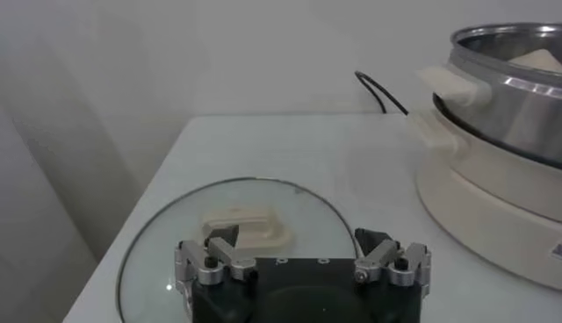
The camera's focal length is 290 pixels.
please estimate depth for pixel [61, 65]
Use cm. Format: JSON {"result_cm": 59.6}
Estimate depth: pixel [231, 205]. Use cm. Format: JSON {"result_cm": 41.2}
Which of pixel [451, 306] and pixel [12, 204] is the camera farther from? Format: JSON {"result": "pixel [12, 204]"}
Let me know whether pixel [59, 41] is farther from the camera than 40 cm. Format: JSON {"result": true}
